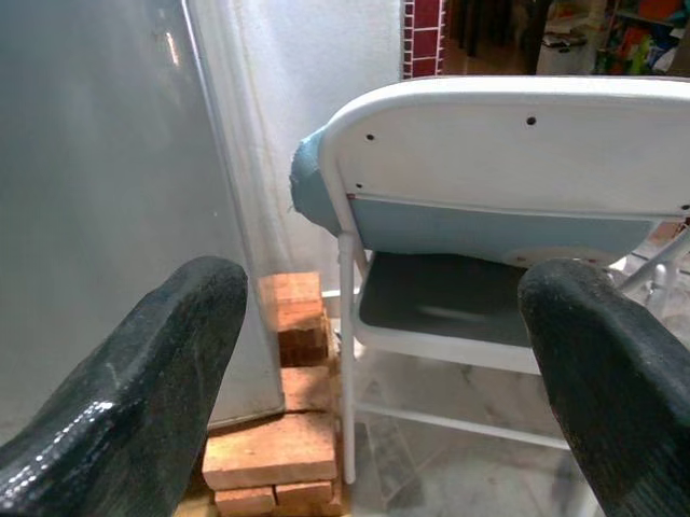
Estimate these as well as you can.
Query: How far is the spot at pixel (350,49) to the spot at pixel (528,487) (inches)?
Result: 34.5
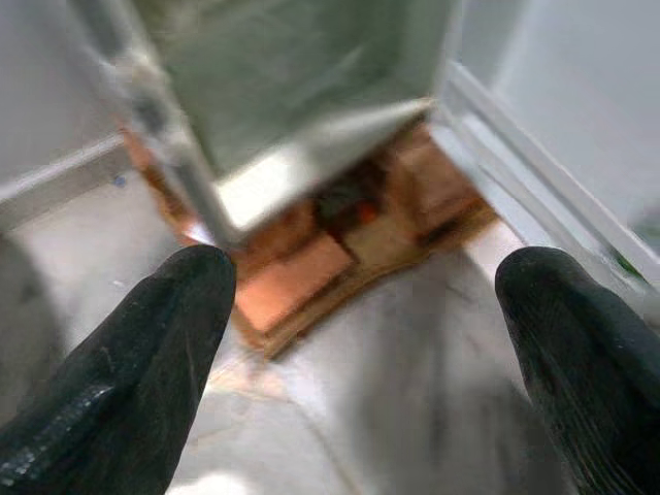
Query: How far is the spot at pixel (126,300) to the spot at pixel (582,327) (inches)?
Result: 3.1
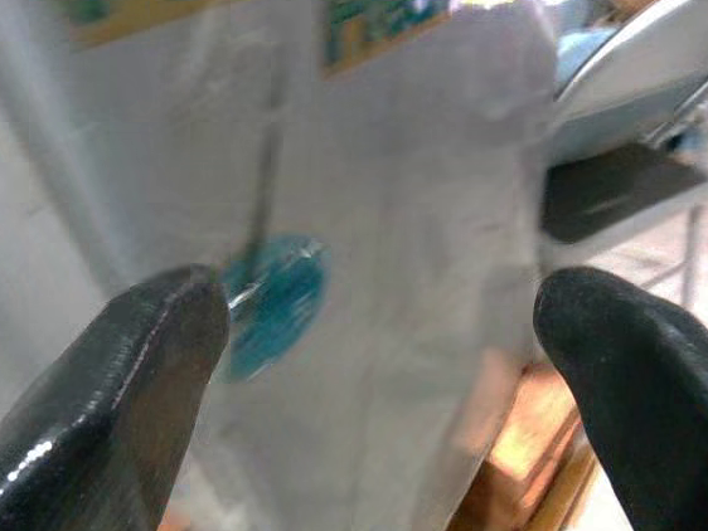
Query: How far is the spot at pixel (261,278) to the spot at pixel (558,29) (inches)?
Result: 14.5
